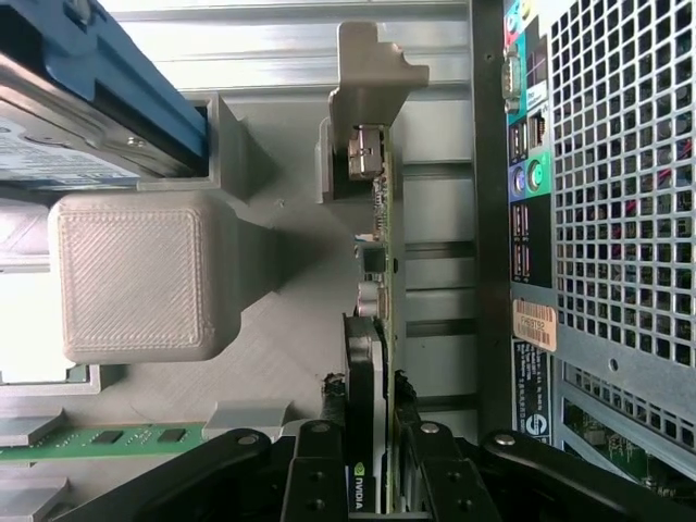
From where the picture was taken, point (x=306, y=237) is about 8.3 inches away.
From where the picture was taken, point (x=21, y=291) is about 7.5 inches away.
From where the picture was taken, point (x=465, y=34) is about 8.3 inches away.
From where the picture was taken, point (x=445, y=190) is about 8.4 inches away.
